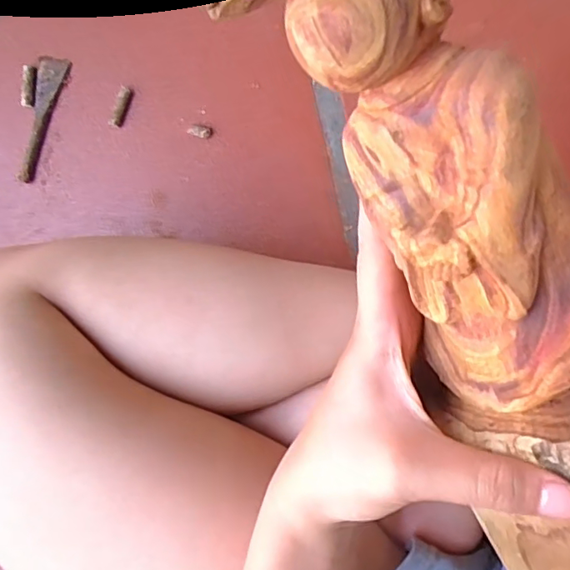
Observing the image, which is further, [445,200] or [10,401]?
[10,401]

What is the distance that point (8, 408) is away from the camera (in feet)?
0.852

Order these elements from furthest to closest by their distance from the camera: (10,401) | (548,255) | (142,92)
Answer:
(142,92) → (10,401) → (548,255)

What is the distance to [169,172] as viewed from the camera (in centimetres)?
41.5

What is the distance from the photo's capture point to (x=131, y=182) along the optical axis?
16.56 inches

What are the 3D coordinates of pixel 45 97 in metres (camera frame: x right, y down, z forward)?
(-0.194, -0.151, 0.433)

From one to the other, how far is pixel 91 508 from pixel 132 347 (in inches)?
3.19

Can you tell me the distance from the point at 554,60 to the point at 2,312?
392 millimetres

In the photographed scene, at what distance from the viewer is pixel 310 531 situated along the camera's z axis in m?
0.220

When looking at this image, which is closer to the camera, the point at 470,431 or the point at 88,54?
the point at 470,431

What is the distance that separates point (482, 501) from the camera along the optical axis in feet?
0.590

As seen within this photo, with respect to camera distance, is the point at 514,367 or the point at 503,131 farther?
the point at 514,367

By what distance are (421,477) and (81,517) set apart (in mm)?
171

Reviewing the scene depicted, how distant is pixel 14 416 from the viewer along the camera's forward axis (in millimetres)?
259

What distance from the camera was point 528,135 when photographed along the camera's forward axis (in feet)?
0.515

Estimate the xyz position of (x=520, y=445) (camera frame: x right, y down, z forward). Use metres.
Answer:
(0.082, 0.056, 0.187)

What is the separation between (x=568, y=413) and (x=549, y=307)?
3.8cm

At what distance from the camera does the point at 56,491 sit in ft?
0.864

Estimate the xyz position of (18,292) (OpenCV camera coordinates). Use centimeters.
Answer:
(-14.7, 0.4, 29.4)

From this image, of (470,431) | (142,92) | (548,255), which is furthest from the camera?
(142,92)

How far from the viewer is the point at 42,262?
1.012 ft

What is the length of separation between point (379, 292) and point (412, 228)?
3.4 cm

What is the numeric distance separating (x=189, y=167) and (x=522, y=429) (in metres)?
0.306
